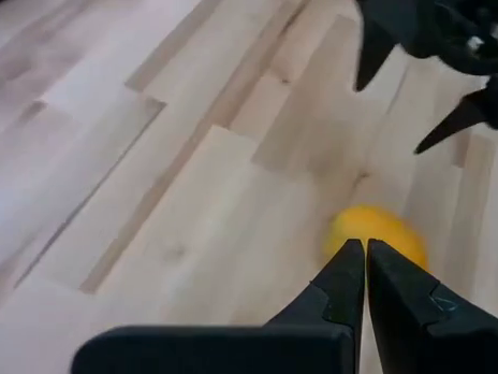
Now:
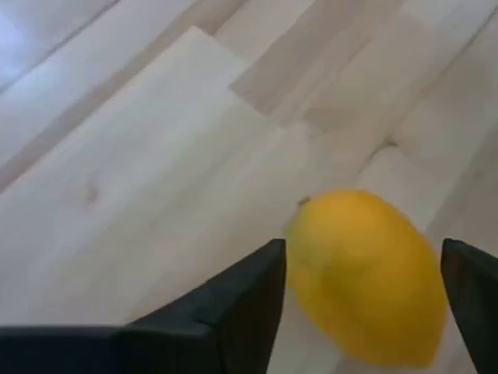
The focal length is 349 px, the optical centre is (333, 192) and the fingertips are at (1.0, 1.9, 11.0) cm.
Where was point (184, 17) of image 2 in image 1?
[205, 119]
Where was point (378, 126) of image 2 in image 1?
[352, 166]
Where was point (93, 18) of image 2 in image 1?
[141, 132]
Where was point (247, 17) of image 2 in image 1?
[248, 112]
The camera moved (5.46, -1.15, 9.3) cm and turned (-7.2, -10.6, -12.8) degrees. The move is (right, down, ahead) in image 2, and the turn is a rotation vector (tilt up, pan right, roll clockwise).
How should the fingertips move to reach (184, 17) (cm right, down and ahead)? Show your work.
In image 1: (205, 119)
Lens distortion: small
With the camera's turn undone = (205, 119) rotated by (7.2, 10.6, 12.8) degrees = (294, 57)
Disparity in x = 294 − 184 = 110 px
Pixels from centre = 294 − 333 = -39 px
Depth = (focal length × move right − pixels from centre × move ahead) ÷ disparity = (349 × 5.46 − (-39) × 9.3) ÷ 110 = (1905.54 − (-362.7)) ÷ 110 = 2268.24 ÷ 110 = 20.6 cm
Right of the camera = (x − centre x) × depth ÷ focal length = (184 − 333) × 20.6 ÷ 349 = -8.8 cm
Down from the camera = (y − centre y) × depth ÷ focal length = (17 − 192) × 20.6 ÷ 349 = -10.3 cm
From the fingertips = (right, down, depth) − fingertips = (-8.8, -10.3, 20.6) − (1.0, 1.9, 11.0) = (-9.8, -12.2, 9.6) cm
Would the fingertips close on that exact spot? no
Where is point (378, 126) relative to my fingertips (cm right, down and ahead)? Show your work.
In image 1: (352, 166)
Lens distortion: small
With the camera's turn undone = (352, 166) rotated by (7.2, 10.6, 12.8) degrees = (429, 133)
Disparity in x = 429 − 378 = 51 px
Pixels from centre = 429 − 333 = 96 px
Depth = (focal length × move right − pixels from centre × move ahead) ÷ disparity = (349 × 5.46 − 96 × 9.3) ÷ 51 = (1905.54 − 892.8) ÷ 51 = 1012.74 ÷ 51 = 19.9 cm
Right of the camera = (x − centre x) × depth ÷ focal length = (378 − 333) × 19.9 ÷ 349 = 2.6 cm
Down from the camera = (y − centre y) × depth ÷ focal length = (126 − 192) × 19.9 ÷ 349 = -3.8 cm
From the fingertips = (right, down, depth) − fingertips = (2.6, -3.8, 19.9) − (1.0, 1.9, 11.0) = (1.6, -5.7, 8.9) cm
Would the fingertips close on that exact spot? no
